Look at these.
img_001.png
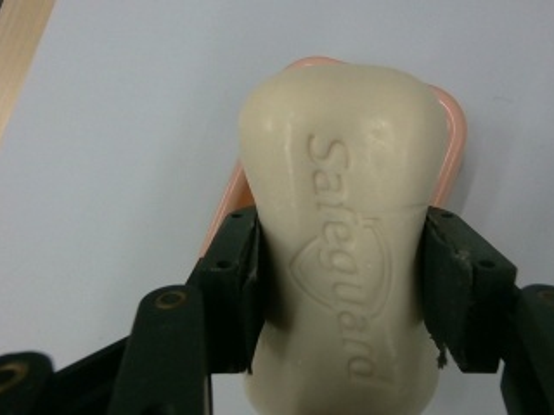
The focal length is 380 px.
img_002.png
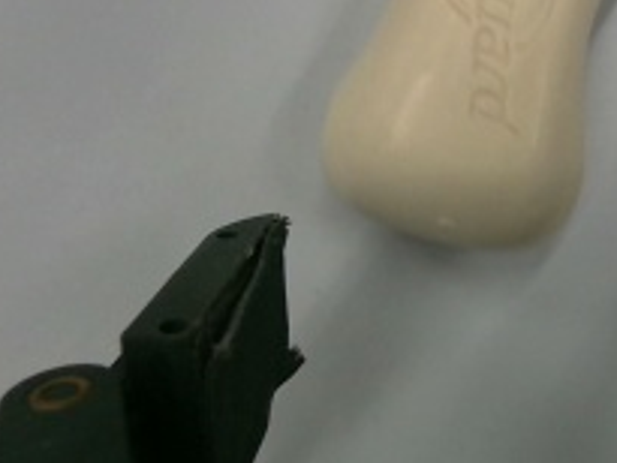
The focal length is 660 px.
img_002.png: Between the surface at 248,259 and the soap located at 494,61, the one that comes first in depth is the surface at 248,259.
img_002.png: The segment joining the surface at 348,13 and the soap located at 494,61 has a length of 4.7 centimetres.
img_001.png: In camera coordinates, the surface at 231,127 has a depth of 21.2 centimetres.
